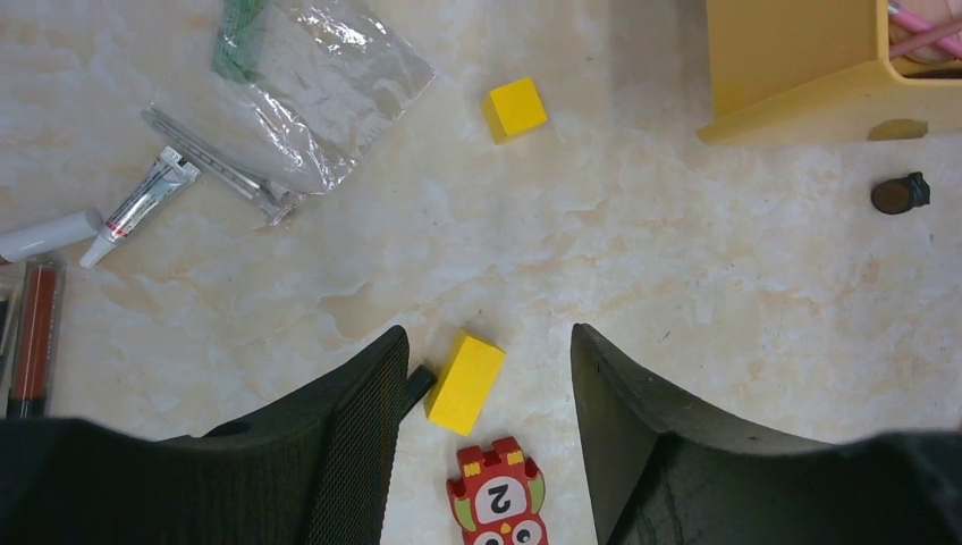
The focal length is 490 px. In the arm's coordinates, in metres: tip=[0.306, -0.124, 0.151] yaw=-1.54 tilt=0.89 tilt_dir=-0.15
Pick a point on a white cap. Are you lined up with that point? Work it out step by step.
White cap: pixel (48, 235)
Where the gripper would land if lowered straight down: (437, 306)
Error right in the picture ≈ -0.186 m
Error up in the picture ≈ 0.037 m
Picture right, in the arm's axes = (cos(yaw), sin(yaw)) = (cos(-1.54), sin(-1.54)) = (0.031, -1.000)
Picture up, in the arm's axes = (-sin(yaw), cos(yaw)) = (1.000, 0.031)
Move = error right × picture right + error up × picture up = -0.186 × (0.031, -1.000) + 0.037 × (1.000, 0.031) = (0.031, 0.187) m
Goal = tip + move = (0.306, -0.124) + (0.031, 0.187) = (0.337, 0.063) m
Distance to move = √(0.031² + 0.187²) = 0.190 m
Lined up (within 0.02 m)? 0.190 ≥ 0.02, so no
